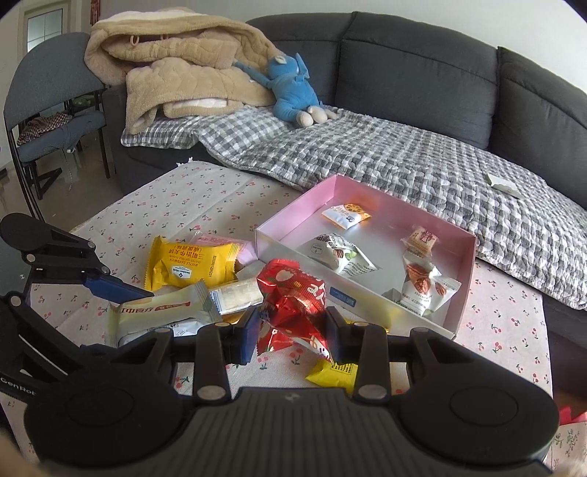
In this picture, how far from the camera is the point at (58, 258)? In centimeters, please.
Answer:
~13.6 cm
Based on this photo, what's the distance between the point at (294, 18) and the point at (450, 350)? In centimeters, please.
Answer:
~129.1 cm
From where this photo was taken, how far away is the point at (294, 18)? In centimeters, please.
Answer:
~85.8 cm
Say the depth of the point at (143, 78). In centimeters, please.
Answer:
~65.9 cm
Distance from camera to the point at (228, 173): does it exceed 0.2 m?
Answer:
yes
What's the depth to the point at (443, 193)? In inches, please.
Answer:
~15.8 in
